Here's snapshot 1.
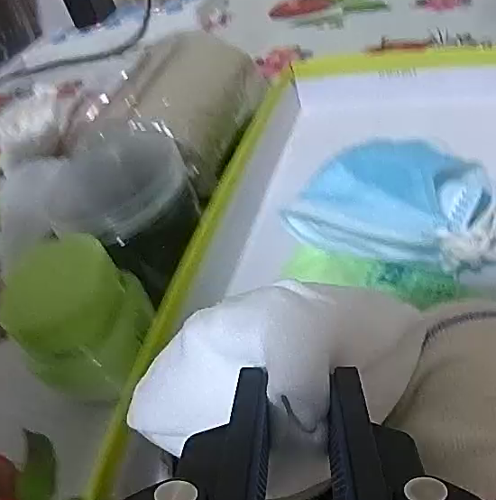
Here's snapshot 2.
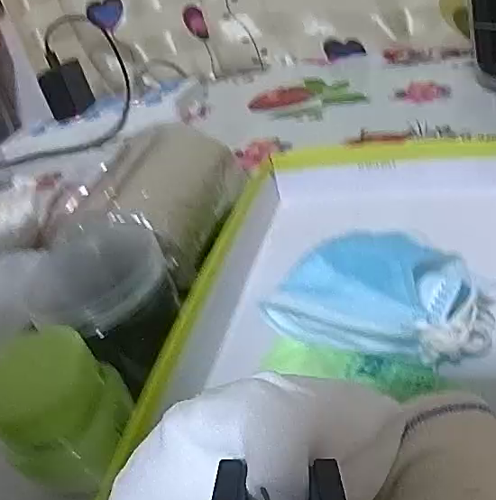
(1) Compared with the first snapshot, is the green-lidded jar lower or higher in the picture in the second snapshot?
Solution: lower
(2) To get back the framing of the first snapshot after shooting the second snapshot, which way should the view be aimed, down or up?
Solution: down
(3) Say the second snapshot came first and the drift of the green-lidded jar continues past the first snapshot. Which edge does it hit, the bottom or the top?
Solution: the top
